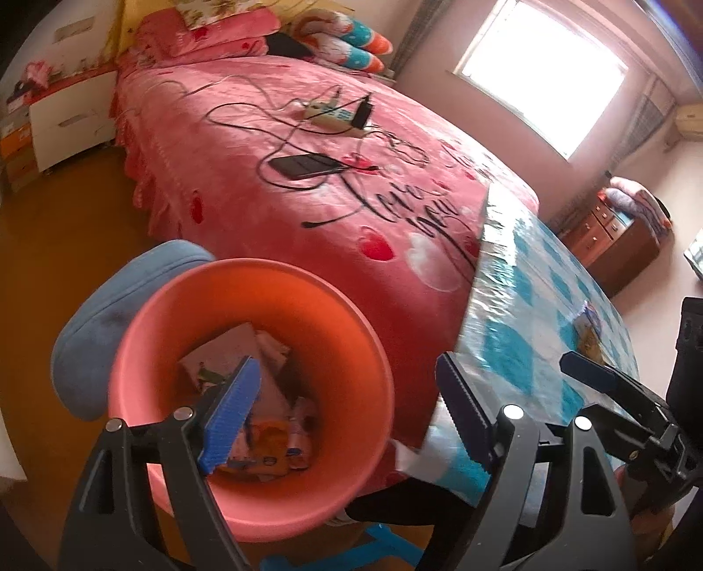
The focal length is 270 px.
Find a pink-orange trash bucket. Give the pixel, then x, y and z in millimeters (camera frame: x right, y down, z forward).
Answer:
(351, 334), at (4, 43, 243)

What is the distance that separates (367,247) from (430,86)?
9.386 feet

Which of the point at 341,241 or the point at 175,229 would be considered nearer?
the point at 341,241

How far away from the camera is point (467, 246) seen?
0.448 meters

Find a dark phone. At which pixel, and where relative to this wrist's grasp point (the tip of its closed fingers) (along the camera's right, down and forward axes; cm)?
(307, 164), offset (-6.9, -24.4, 29.3)

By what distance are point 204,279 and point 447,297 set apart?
0.923 feet

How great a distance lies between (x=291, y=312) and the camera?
0.887 ft

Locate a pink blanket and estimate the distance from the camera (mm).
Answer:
[256,212], 338 mm

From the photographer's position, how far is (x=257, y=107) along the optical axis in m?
0.526

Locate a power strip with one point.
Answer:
[334, 114]

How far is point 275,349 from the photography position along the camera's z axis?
301 mm

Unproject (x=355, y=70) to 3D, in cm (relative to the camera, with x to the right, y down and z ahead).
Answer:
(5.8, -159.8, 151.5)

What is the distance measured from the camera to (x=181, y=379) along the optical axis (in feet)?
0.802

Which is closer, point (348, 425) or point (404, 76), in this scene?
point (348, 425)

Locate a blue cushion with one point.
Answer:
(101, 316)

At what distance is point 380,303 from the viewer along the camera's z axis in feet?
0.968

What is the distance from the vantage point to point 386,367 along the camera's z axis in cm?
21.6

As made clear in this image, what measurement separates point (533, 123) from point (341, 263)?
2812mm

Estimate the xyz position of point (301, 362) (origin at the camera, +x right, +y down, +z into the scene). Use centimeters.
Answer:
(-5.5, 8.8, 30.8)

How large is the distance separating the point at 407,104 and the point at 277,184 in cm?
139.8

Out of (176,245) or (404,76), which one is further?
(404,76)

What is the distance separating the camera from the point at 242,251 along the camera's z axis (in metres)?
0.340
